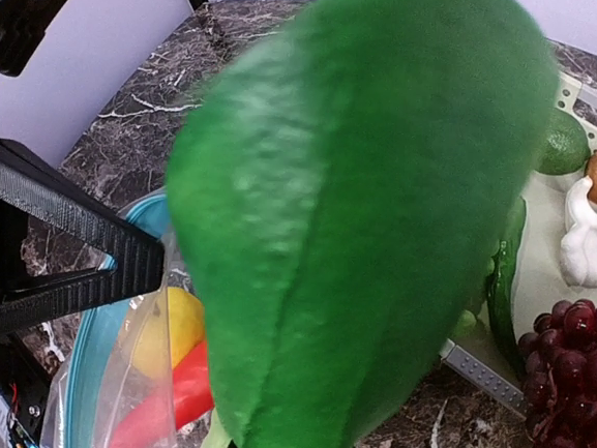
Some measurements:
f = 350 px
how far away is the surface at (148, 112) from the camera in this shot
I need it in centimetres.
48.6 cm.
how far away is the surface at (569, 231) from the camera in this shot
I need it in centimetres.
24.3 cm.
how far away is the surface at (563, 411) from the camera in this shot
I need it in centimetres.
13.1 cm.
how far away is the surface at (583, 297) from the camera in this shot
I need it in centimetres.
24.2 cm.
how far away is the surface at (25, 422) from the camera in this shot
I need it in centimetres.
28.3 cm.
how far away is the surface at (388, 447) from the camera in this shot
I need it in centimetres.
23.2 cm.
